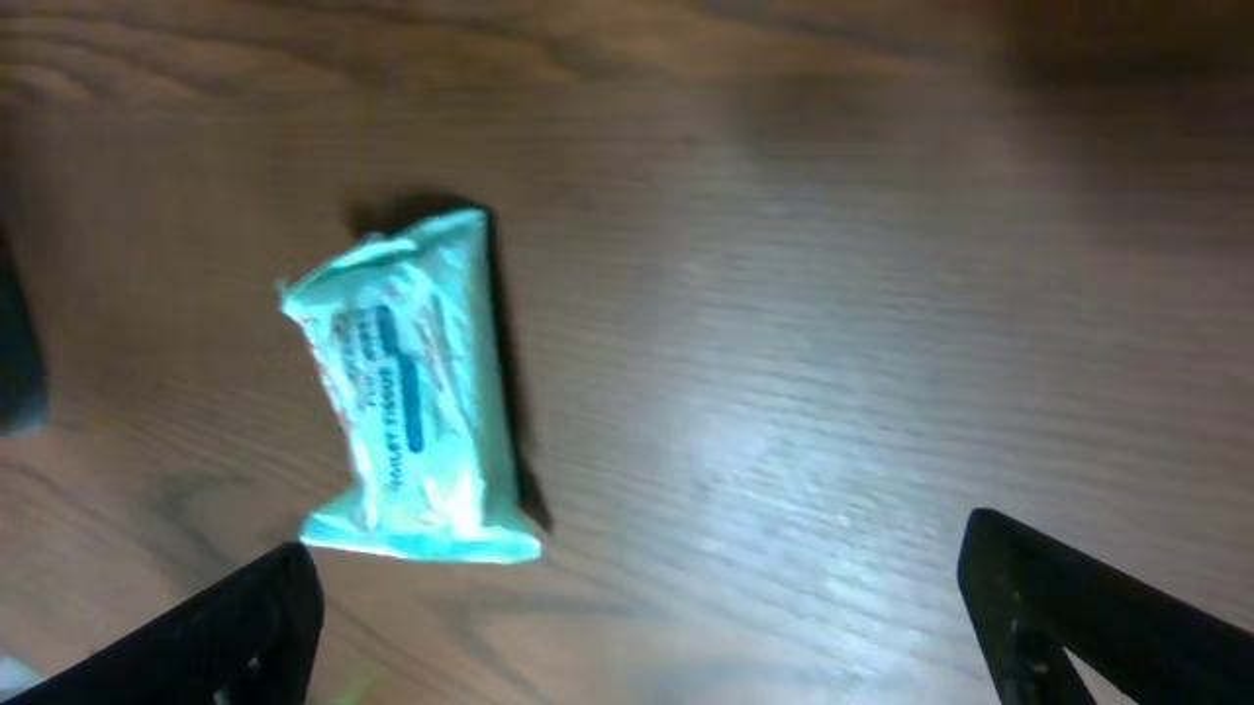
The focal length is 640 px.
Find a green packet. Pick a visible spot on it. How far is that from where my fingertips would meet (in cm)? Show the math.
Where the fingertips would meet: pixel (619, 583), depth ≈ 9.5 cm
Green packet: pixel (388, 306), depth ≈ 20.3 cm
Forward = object depth - fingertip depth = 20.3 - 9.5 = 10.8 cm
Right of the fingertips ≈ -7.4 cm
Down from the fingertips ≈ -4.9 cm
Total distance = √(forward² + right² + down²) = √(10.8² + (-7.4)² + (-4.9)²) = 14.0 cm
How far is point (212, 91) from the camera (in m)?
0.256
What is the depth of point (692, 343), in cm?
19.8
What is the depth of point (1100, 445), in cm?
15.9
